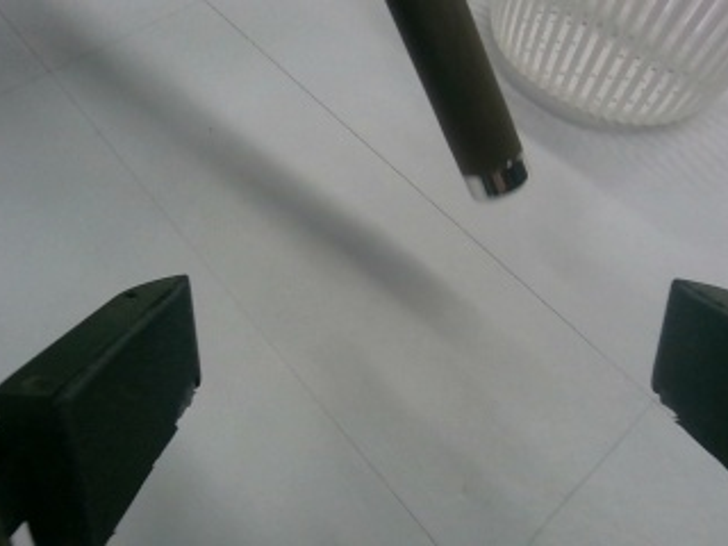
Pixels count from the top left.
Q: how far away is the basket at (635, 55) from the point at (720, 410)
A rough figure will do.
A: That's roughly 18 cm.
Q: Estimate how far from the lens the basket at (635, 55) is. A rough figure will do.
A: Around 20 cm.
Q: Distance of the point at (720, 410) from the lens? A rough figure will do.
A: I'd estimate 7 cm.
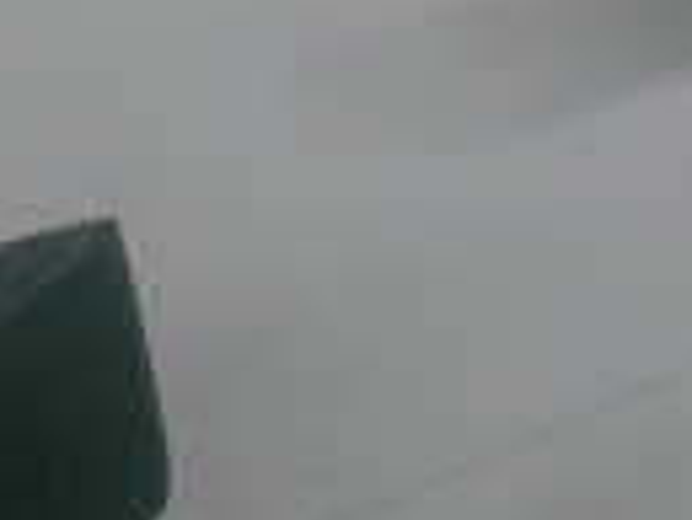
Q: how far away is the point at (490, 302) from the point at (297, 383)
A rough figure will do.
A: That's roughly 5 cm.
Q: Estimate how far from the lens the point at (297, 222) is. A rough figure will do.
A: Around 27 cm.
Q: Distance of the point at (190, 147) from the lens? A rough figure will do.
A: I'd estimate 29 cm.
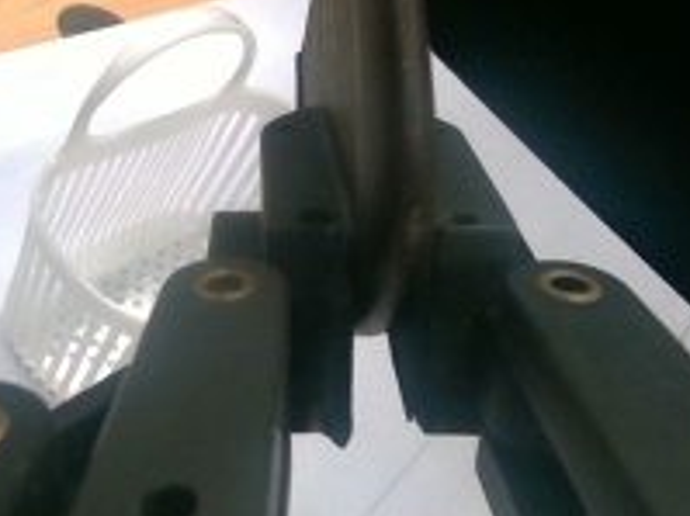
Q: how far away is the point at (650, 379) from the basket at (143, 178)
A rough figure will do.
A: That's roughly 28 cm.
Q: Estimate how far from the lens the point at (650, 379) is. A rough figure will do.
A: Around 7 cm.
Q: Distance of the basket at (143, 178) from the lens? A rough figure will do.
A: I'd estimate 31 cm.
